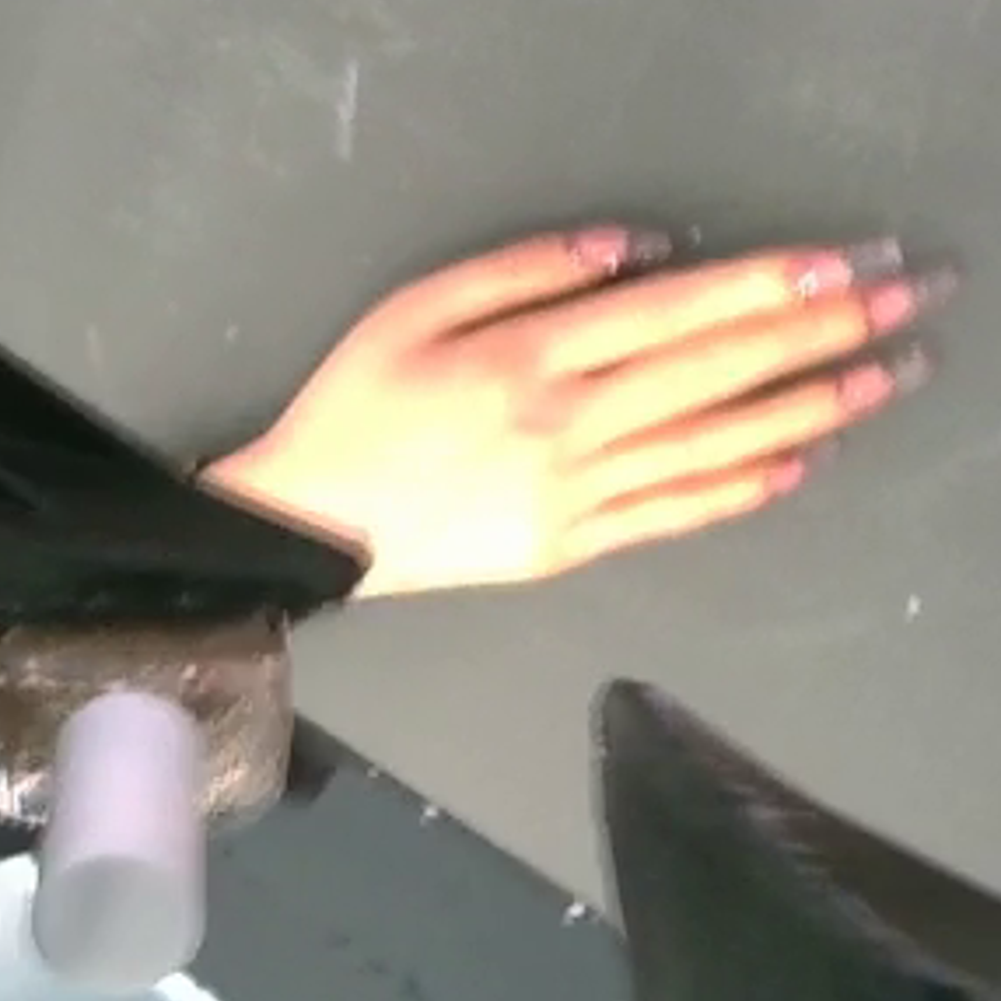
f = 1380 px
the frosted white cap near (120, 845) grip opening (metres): 0.015
